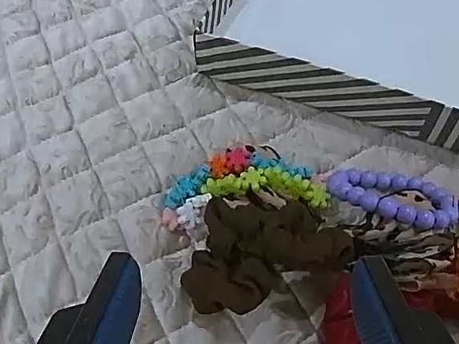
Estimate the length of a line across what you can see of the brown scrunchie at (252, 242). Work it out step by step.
Real size: about 7.0 cm
Edge pixels: (193, 255), (353, 255)
Size in pixels = 353 - 193 = 160 px
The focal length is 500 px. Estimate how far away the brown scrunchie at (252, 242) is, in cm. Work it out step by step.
Distance from the camera = focal length * real size / size in pixels = 500 * 7.0 / 160 = 21.9 cm
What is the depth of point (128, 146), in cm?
27.9
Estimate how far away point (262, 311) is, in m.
0.22
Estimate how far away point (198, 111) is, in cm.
29.8
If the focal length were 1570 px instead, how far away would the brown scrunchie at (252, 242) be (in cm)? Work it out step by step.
Distance from the camera = focal length * real size / size in pixels = 1570 * 7.0 / 160 = 68.7 cm
